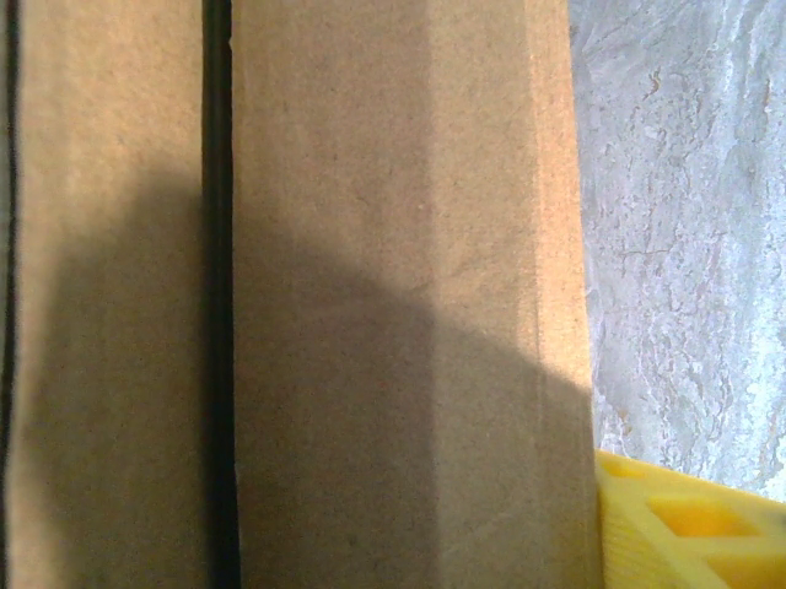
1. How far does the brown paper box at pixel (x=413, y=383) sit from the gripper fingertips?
approximately 0.036 m
